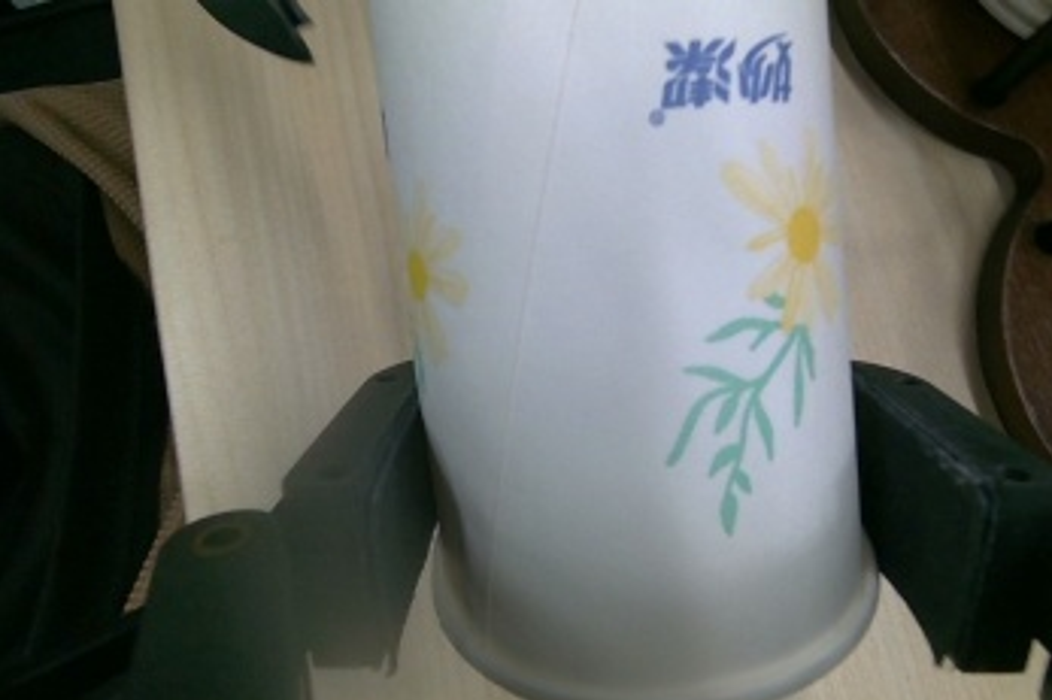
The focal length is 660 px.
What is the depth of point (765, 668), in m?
0.062
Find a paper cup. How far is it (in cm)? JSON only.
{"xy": [610, 131], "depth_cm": 5.2}
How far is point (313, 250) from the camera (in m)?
0.157
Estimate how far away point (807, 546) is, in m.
0.062
